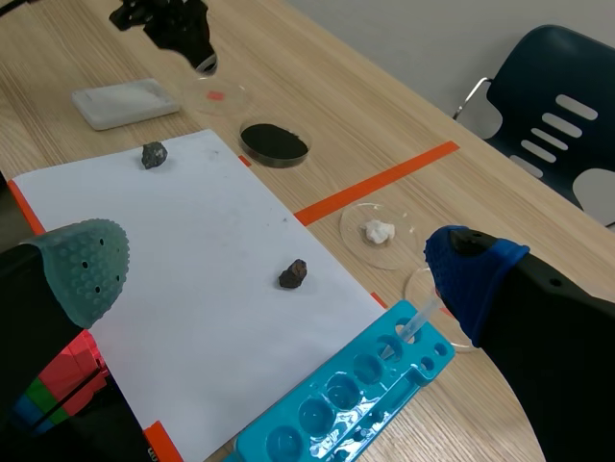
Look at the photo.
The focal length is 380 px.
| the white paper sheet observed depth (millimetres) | 313 |
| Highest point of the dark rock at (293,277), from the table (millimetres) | 24 |
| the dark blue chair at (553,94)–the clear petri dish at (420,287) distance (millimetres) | 936 |
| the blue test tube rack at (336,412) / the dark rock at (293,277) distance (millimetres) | 134 |
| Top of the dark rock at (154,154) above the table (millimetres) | 22 |
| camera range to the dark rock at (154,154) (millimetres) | 379 |
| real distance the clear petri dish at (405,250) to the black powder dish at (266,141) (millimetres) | 208 |
